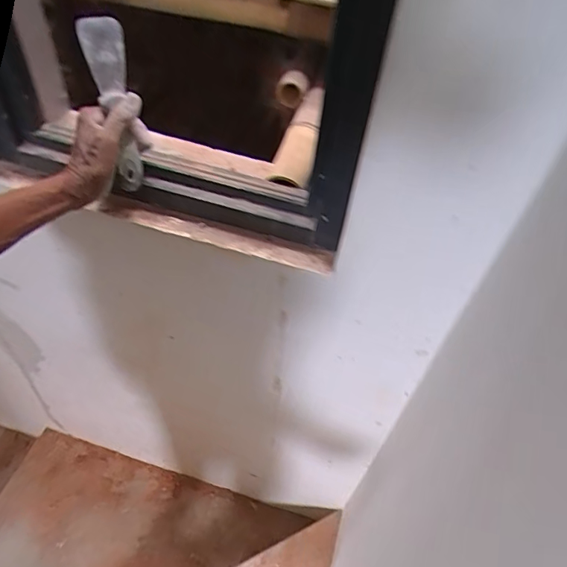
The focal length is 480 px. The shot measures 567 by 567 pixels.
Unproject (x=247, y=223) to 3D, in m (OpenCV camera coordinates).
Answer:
(-0.047, -0.079, 0.635)

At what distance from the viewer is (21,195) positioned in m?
0.51

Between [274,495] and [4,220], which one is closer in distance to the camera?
[4,220]

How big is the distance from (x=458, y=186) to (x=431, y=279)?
14.7 cm

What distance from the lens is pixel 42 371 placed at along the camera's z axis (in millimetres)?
1114

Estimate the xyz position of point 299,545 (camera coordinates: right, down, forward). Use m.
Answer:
(0.039, 0.622, 1.146)

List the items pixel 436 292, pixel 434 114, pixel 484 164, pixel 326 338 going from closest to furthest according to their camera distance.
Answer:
1. pixel 434 114
2. pixel 484 164
3. pixel 436 292
4. pixel 326 338

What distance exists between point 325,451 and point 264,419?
146 mm

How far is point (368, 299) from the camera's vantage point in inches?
25.45

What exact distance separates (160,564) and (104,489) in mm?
253

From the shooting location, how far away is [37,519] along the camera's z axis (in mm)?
1282

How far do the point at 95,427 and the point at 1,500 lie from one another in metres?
0.31

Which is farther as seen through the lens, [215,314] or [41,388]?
[41,388]

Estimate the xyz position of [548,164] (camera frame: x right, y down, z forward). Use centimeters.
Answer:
(24.3, -10.9, 44.3)

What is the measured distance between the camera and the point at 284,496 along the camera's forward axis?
49.91 inches

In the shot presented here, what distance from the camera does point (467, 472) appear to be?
65.4 cm

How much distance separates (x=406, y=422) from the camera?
0.71 m

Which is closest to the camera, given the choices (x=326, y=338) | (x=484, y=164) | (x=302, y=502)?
(x=484, y=164)

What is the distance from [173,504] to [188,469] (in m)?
0.11

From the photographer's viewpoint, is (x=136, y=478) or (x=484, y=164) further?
(x=136, y=478)

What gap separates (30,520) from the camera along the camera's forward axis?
128.0cm

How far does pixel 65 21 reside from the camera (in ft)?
3.91

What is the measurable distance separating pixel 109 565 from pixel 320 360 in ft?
3.05
